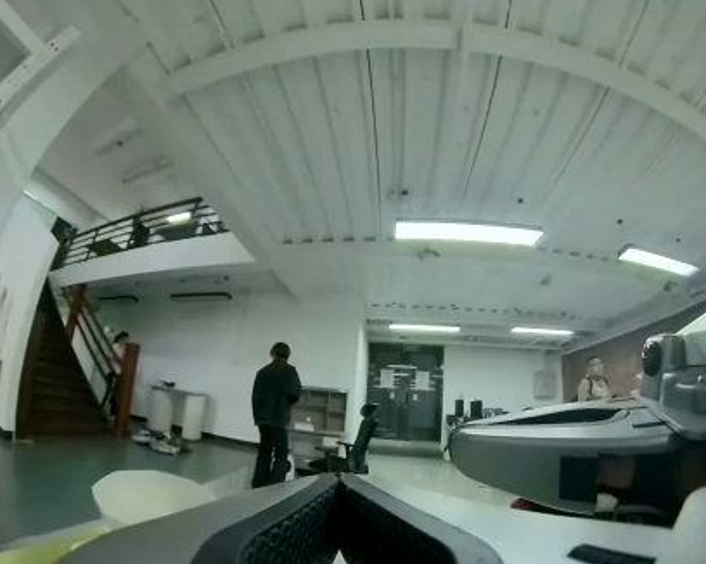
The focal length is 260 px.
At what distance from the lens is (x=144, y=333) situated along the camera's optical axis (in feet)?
12.555

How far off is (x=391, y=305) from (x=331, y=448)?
2729 millimetres

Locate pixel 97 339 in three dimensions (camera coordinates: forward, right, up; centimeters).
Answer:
(290.7, -386.4, -65.0)

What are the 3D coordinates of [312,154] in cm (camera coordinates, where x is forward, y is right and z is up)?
(199.9, -29.9, 99.1)

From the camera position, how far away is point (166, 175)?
5.428m

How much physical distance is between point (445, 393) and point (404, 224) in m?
4.534

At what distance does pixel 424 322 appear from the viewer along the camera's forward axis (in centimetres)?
450.2

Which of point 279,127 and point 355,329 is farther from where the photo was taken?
point 355,329

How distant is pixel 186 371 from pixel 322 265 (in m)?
2.762

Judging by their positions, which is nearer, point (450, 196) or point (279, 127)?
point (279, 127)

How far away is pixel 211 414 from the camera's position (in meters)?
3.273

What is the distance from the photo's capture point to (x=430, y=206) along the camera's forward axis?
7.913 ft

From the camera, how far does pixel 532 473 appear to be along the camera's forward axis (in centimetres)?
8.6

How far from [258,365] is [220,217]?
7.496 feet

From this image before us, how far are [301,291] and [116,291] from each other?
11.874 feet

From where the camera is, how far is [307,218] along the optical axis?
106.19 inches

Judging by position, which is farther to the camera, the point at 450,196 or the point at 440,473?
the point at 440,473

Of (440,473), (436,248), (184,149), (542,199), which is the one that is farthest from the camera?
(440,473)

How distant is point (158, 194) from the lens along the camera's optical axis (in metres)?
5.324

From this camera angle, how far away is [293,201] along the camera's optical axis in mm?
2469

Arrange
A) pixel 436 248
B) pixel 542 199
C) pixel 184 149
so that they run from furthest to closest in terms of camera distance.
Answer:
pixel 436 248 → pixel 542 199 → pixel 184 149

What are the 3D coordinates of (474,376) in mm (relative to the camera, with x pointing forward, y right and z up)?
(5318, 2768, -2000)

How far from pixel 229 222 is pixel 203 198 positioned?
1.175 ft
